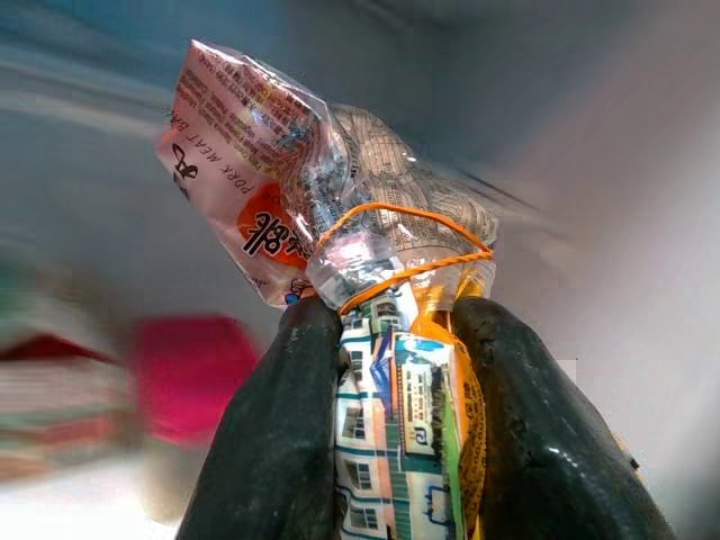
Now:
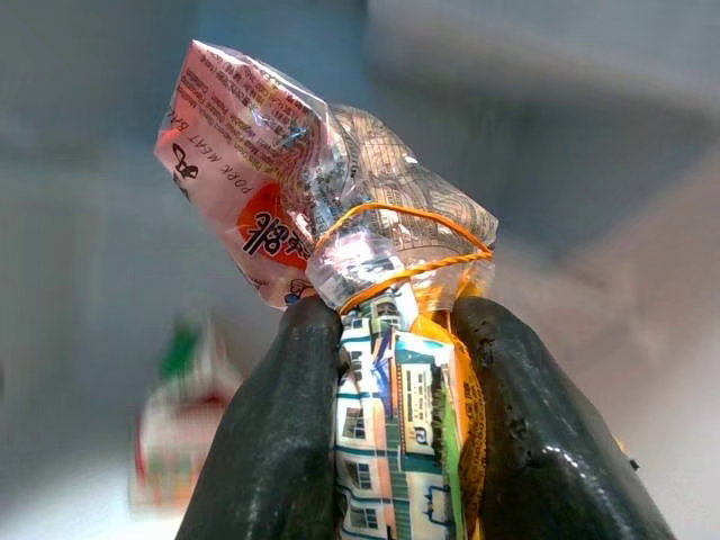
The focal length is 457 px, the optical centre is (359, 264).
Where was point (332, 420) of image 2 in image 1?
on the gripper
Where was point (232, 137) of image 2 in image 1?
moved
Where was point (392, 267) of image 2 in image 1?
moved
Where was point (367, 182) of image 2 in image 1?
moved
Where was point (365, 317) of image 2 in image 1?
moved
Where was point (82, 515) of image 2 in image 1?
out of view
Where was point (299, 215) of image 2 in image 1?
moved
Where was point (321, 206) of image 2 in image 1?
moved
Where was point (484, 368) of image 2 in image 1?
on the gripper
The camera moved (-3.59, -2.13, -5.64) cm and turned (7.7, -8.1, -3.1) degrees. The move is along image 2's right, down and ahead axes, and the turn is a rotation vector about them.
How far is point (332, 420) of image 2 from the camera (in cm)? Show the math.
Match in image 1: it moves with the camera, so can't triangulate
Depth ≈ 6.2 cm
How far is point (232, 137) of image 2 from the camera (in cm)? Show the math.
Match in image 1: it moved, so can't triangulate
Depth ≈ 9.8 cm
